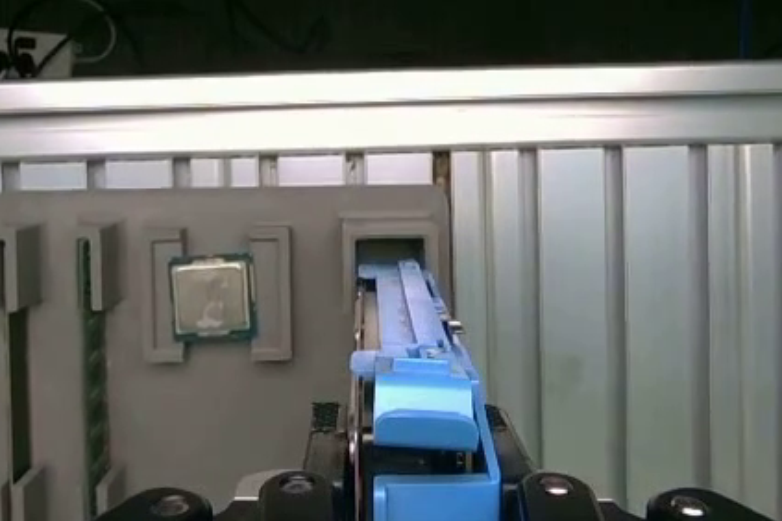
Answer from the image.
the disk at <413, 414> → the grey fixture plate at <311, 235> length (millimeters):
201
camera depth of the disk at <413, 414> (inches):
5.2
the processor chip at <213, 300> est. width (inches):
1.4
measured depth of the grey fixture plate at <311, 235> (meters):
0.329
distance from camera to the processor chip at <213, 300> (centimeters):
31.8
